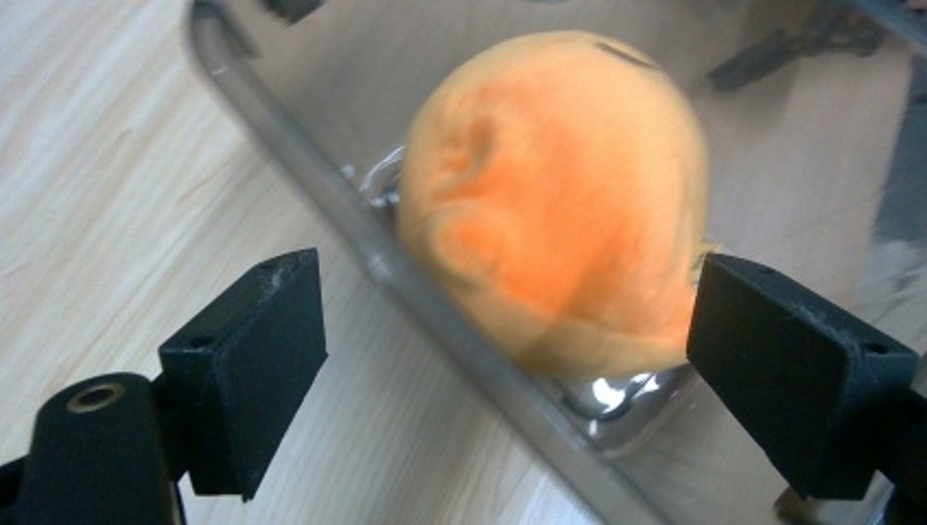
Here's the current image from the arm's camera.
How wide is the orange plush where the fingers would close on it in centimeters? ~10.0 centimeters.
